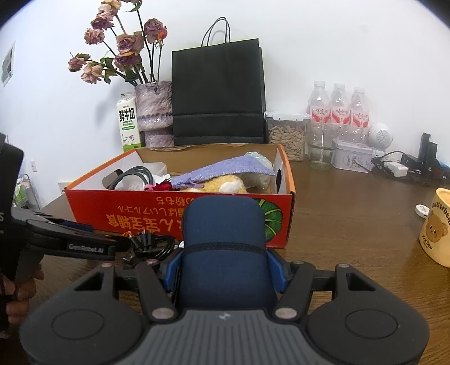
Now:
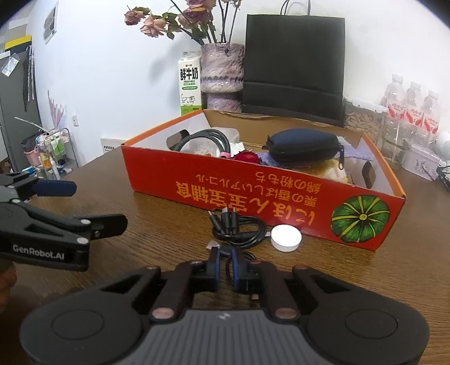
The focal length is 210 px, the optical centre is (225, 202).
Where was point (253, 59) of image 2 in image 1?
[179, 94]
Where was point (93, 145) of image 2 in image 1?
[52, 189]
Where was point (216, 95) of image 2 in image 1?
[151, 132]
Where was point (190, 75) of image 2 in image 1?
[128, 115]
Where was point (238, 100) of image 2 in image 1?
[171, 134]
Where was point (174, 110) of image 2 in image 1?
[117, 150]
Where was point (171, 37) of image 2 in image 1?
[108, 81]
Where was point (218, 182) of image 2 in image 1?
[133, 210]
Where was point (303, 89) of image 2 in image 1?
[226, 114]
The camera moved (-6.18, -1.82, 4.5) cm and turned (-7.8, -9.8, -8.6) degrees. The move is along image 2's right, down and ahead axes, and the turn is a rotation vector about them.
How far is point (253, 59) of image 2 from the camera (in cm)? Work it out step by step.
Same point in image 1: (179, 94)
Lens distortion: too large to triangulate
Estimated depth ≈ 43.6 cm
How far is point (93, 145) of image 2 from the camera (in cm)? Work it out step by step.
Same point in image 1: (52, 189)
Lens distortion: too large to triangulate
Estimated depth ≈ 121.0 cm
